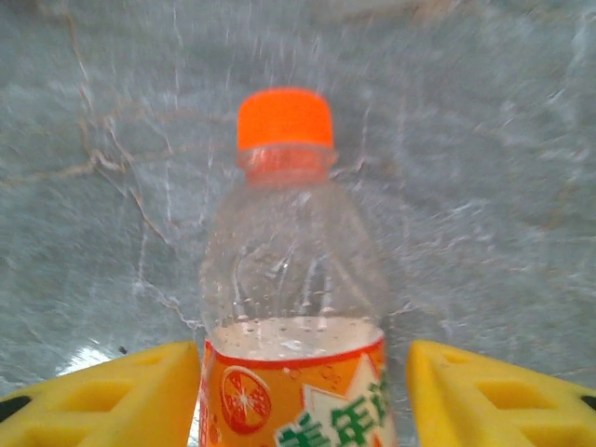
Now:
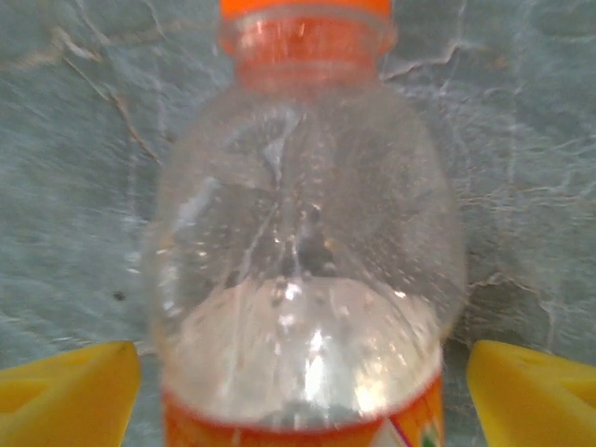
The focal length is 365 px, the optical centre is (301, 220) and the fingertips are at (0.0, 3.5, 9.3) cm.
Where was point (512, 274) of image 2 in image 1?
[418, 303]
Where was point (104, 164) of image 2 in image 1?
[121, 243]
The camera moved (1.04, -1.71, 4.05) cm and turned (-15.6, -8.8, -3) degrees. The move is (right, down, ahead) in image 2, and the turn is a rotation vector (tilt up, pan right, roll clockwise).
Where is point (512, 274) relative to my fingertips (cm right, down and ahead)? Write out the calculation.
Match in image 1: (418, 303)
Lens distortion: small
Without the rotation = (418, 303) rotated by (15.6, 8.8, 3) degrees = (477, 212)
Shift in y = 212 - 274 = -62 px
Pixels from centre = 212 - 220 = -8 px
Depth = (focal length · move down - pixels from centre · move ahead) / shift = (365 · (-1.71) - (-8) · 4.05) / (-62) = (-624.15 - (-32.4)) / (-62) = -591.75 / (-62) = 9.5 cm
Right of the camera = (x - centre x) · depth / focal length = (512 - 301) · 9.5 / 365 = 5.5 cm
Down from the camera = (y - centre y) · depth / focal length = (274 - 220) · 9.5 / 365 = 1.4 cm
From the fingertips = (right, down, depth) - fingertips = (5.5, 1.4, 9.5) - (0.0, 3.5, 9.3) = (5.5, -2.1, 0.2) cm
Between the fingers? no
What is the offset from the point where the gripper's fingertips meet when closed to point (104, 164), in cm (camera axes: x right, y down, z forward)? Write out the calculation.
Match in image 1: (121, 243)
Lens distortion: small
Without the rotation = (121, 243) rotated by (15.6, 8.8, 3) degrees = (185, 136)
Shift in x = 185 - 104 = 81 px
Pixels from centre = 185 - 301 = -116 px
Depth = (focal length · move right - pixels from centre · move ahead) / shift = (365 · 1.04 - (-116) · 4.05) / 81 = (379.6 - (-469.8)) / 81 = 849.4 / 81 = 10.5 cm
Right of the camera = (x - centre x) · depth / focal length = (104 - 301) · 10.5 / 365 = -5.7 cm
Down from the camera = (y - centre y) · depth / focal length = (164 - 220) · 10.5 / 365 = -1.6 cm
From the fingertips = (right, down, depth) - fingertips = (-5.7, -1.6, 10.5) - (0.0, 3.5, 9.3) = (-5.7, -5.1, 1.2) cm
Between the fingers? no
